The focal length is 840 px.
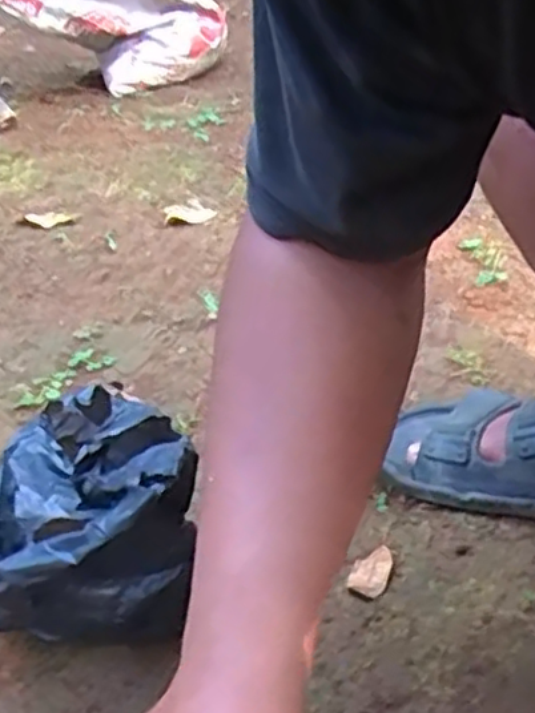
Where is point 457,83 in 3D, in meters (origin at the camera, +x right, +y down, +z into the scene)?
(0.067, -0.097, 0.297)

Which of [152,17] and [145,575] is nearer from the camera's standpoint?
[145,575]

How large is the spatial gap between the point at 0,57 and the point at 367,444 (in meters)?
2.042

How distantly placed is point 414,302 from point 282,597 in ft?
0.516

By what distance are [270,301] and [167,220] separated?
2.748 ft

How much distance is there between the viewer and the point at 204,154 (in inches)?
53.47

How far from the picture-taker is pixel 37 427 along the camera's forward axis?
1.977ft

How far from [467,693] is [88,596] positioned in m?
0.245

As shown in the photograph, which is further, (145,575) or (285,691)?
(145,575)

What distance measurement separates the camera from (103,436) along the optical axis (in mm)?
536

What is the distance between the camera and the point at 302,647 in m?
0.348

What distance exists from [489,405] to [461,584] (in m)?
0.153

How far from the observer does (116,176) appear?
52.48 inches

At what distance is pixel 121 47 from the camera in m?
1.743

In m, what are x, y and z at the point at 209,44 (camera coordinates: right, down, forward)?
(-0.125, -0.677, 1.843)

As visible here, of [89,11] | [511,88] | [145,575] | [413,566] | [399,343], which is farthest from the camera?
[89,11]

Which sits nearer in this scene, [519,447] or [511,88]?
[511,88]

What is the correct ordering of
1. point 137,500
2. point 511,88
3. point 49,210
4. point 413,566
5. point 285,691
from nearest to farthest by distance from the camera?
1. point 511,88
2. point 285,691
3. point 137,500
4. point 413,566
5. point 49,210

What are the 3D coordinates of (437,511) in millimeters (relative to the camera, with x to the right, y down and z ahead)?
(133, 122, 648)

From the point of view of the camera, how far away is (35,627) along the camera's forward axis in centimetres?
53.7

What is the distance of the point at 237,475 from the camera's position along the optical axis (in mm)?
366

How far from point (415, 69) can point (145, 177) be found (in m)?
1.066

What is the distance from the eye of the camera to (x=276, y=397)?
0.374 meters
